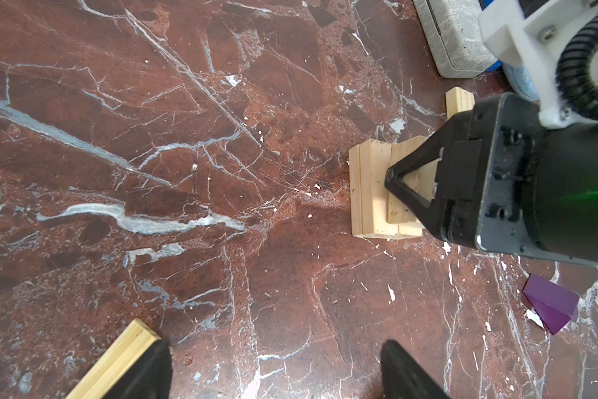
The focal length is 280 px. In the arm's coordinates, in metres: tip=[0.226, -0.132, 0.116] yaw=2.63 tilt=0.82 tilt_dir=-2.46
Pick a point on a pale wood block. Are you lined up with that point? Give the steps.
Pale wood block: at (136, 337)
Spot straight below the gripper: (217, 322)
Error right in the image: about -0.049 m
Error up in the image: about -0.005 m
Image right, in the arm's axes = (cos(yaw), sin(yaw)) = (cos(2.63), sin(2.63)) = (-0.872, 0.490)
Image up, in the arm's axes = (-sin(yaw), cos(yaw)) = (-0.490, -0.872)
Move = error right * image right + error up * image up = -0.049 * (-0.872, 0.490) + (-0.005) * (-0.490, -0.872) = (0.045, -0.020) m
Goal = tip + move = (0.226, -0.132) + (0.045, -0.020) = (0.271, -0.152) m
Distance to move = sqrt(0.045^2 + (-0.020)^2) = 0.049 m
Lined up (within 0.02 m)? 0.049 >= 0.02, so no
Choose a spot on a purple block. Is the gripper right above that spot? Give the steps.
Purple block: at (554, 302)
Spot straight below the gripper: (217, 322)
Error right in the image: about 0.344 m
Error up in the image: about 0.004 m
Image right, in the arm's axes = (cos(yaw), sin(yaw)) = (cos(2.63), sin(2.63)) = (-0.872, 0.490)
Image up, in the arm's axes = (-sin(yaw), cos(yaw)) = (-0.490, -0.872)
Move = error right * image right + error up * image up = 0.344 * (-0.872, 0.490) + 0.004 * (-0.490, -0.872) = (-0.302, 0.165) m
Goal = tip + move = (0.226, -0.132) + (-0.302, 0.165) = (-0.076, 0.033) m
Distance to move = sqrt((-0.302)^2 + 0.165^2) = 0.344 m
Lined up (within 0.02 m)? 0.344 >= 0.02, so no
